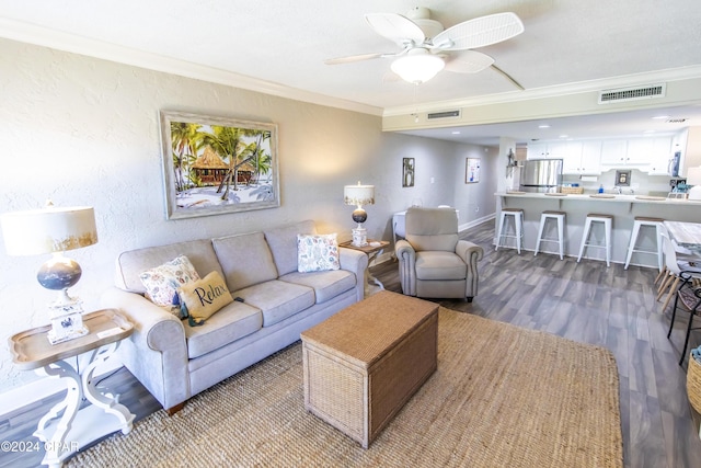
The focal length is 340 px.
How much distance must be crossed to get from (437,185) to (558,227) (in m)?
2.30

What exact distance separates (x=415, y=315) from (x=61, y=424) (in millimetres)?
2102

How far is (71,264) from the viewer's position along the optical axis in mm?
1887

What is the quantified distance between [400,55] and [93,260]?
2.53 m

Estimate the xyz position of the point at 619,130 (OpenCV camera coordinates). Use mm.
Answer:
(4606, -1764, 5801)

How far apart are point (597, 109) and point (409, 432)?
3531mm

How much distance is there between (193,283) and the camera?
2.46 m

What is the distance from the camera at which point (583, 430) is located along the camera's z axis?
6.36ft

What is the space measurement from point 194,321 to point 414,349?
1482mm

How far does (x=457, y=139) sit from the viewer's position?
279 inches

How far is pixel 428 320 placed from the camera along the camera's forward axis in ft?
7.67

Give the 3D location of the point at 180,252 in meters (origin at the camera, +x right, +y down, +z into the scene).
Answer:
(-1.38, 0.15, 2.74)

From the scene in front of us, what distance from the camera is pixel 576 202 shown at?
219 inches

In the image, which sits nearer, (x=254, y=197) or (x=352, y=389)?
(x=352, y=389)

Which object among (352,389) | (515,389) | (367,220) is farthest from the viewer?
(367,220)

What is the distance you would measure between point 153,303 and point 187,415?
787 millimetres

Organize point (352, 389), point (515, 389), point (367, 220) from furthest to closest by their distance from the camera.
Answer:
point (367, 220) → point (515, 389) → point (352, 389)

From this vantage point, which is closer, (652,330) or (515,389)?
(515,389)

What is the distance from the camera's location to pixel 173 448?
73.4 inches

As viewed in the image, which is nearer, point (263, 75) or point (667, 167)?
point (263, 75)

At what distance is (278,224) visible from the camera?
3.77m

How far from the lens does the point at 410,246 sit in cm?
389

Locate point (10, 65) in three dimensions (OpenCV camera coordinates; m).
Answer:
(-2.05, -1.02, 2.04)
